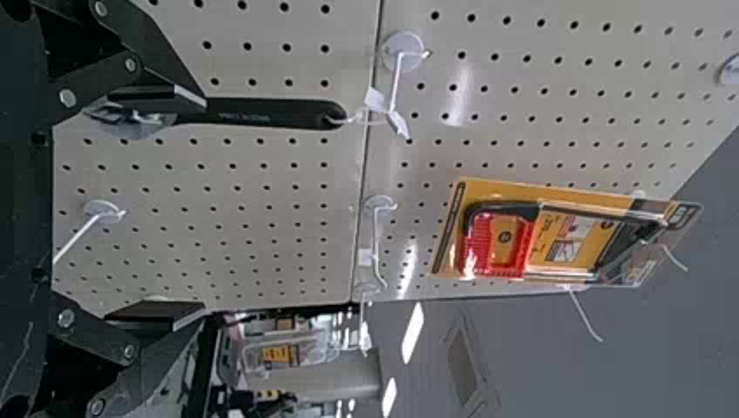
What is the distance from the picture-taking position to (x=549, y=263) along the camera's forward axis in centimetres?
41.3

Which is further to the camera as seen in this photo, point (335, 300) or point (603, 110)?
point (335, 300)

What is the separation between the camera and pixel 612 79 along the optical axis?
1.120 ft

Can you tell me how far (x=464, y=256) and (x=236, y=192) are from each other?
243 millimetres

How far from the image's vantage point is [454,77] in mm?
323

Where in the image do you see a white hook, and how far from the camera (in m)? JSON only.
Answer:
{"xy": [396, 67], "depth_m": 0.288}

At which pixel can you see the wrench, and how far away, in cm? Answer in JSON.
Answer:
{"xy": [262, 112], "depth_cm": 22.5}

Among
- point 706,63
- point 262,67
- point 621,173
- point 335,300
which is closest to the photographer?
point 262,67

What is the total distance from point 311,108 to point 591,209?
0.997 feet

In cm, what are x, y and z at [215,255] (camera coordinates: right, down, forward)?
(-18.5, 5.7, 45.0)

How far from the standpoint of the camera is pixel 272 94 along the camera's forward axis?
12.30 inches

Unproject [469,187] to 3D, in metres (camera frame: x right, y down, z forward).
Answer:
(0.093, -0.019, 0.354)

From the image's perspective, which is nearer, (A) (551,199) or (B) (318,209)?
(A) (551,199)

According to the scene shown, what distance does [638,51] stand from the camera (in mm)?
324

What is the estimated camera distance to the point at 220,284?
494 millimetres

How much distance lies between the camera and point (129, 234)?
407mm

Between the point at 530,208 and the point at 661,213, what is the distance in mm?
154

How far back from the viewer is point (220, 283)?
492 mm

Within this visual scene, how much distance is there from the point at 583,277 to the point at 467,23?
0.31 meters
